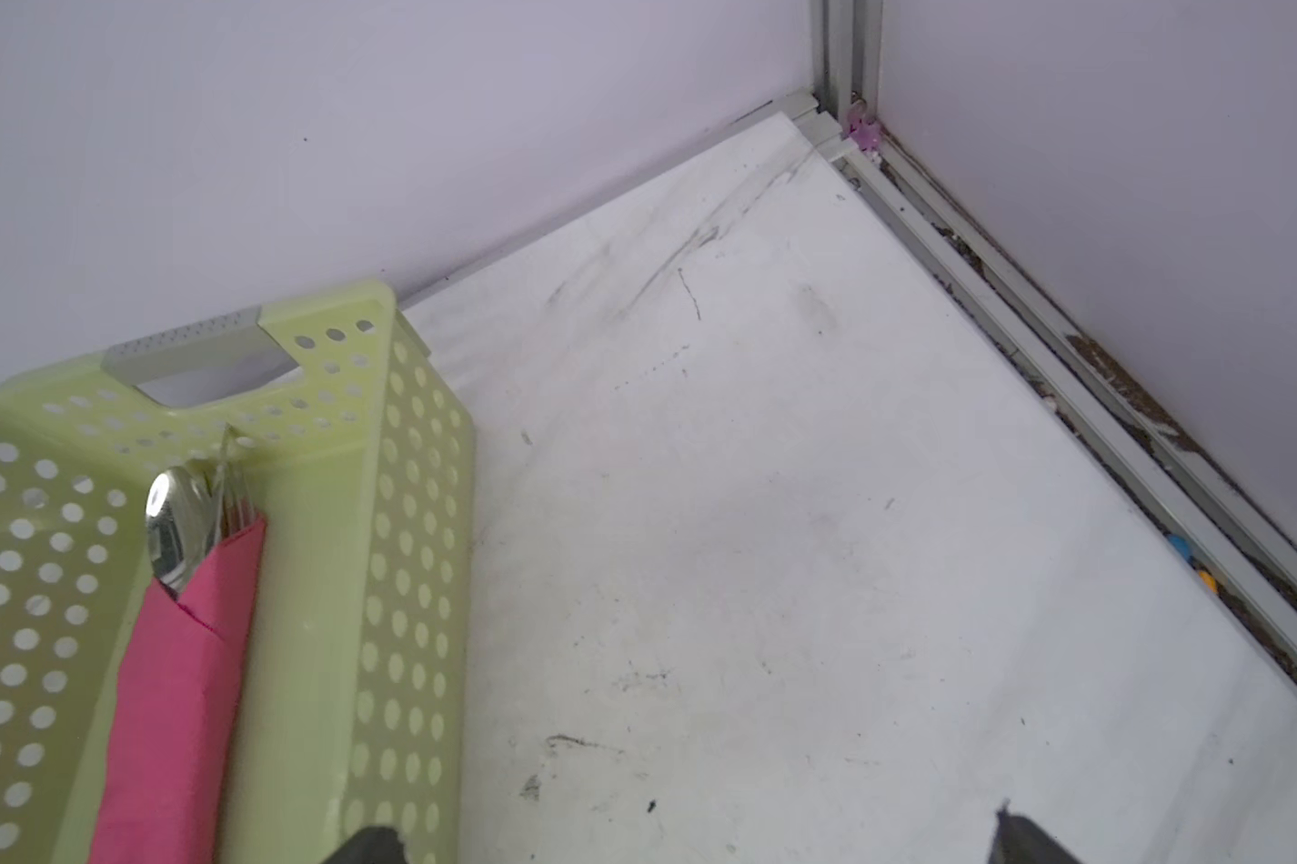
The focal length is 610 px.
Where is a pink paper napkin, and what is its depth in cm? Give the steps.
Position in the image: (172, 729)
Endpoints: (106, 774), (219, 794)
Size in pixels = √((219 - 106)² + (794 - 774)²) = 115 px
True size ≈ 5.0 cm
Depth = focal length × true size / size in pixels = 610 × 5.0 / 115 = 26.5 cm
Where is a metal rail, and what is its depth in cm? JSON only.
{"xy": [1241, 540], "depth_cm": 24.3}
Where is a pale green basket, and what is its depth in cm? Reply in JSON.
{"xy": [408, 540], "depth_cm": 23.4}
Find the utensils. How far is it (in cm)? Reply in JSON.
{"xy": [175, 527], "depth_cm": 29.8}
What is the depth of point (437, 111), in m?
0.326
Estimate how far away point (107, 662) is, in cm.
30.4
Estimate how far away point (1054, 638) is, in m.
0.225
